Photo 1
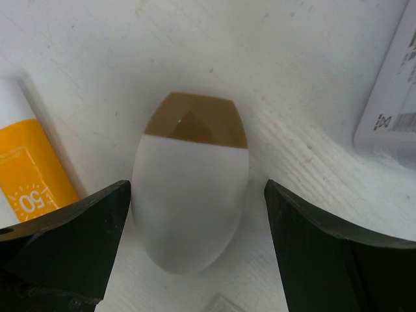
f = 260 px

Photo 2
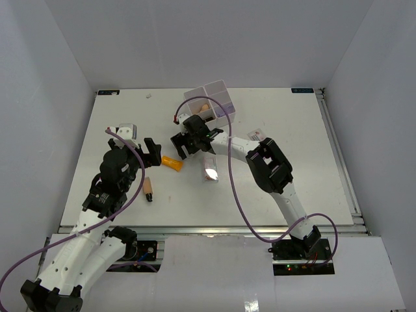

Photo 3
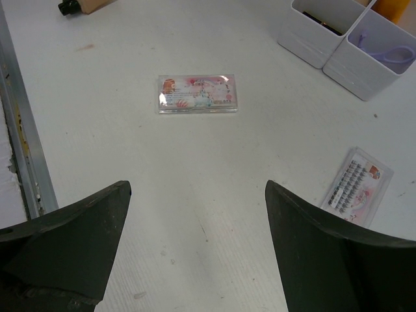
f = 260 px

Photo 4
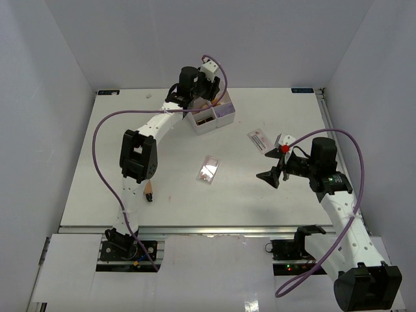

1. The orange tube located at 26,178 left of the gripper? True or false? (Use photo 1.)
True.
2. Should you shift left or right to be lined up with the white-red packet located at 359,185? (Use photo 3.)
right
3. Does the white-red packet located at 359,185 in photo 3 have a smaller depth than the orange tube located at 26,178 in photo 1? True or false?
False.
